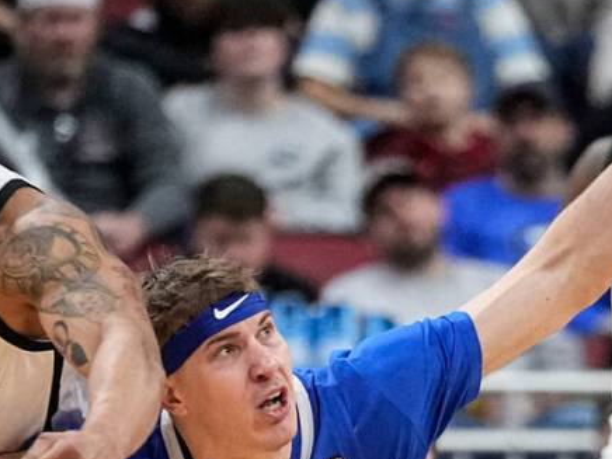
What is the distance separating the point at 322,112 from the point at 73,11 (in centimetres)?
153

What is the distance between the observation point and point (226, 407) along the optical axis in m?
8.72

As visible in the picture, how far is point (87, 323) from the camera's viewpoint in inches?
330

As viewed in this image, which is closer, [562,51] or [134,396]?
[134,396]

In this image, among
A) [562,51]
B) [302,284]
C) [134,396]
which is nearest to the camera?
[134,396]

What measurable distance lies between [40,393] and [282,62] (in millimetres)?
8685

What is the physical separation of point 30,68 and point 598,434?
357 centimetres

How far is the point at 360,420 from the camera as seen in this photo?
8.97 meters

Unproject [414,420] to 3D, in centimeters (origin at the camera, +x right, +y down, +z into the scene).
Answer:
(24, 42, 893)

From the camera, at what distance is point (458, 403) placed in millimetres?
9072

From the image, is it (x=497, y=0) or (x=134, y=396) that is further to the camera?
(x=497, y=0)

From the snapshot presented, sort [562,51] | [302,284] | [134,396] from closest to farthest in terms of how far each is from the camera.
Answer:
1. [134,396]
2. [302,284]
3. [562,51]

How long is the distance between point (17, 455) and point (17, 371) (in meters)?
0.20

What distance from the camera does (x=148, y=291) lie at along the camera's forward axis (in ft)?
29.3

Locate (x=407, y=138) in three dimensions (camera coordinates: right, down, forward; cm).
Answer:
(46, -42, 1837)

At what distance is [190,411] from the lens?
8.85 metres

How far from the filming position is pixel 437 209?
16.7 meters

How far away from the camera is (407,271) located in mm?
16847

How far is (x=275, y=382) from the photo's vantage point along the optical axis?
874 cm

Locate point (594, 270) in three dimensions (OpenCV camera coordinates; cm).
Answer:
(64, 9, 897)

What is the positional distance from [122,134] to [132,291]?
28.5 ft

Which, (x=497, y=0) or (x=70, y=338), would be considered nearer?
(x=70, y=338)

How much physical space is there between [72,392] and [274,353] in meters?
1.01
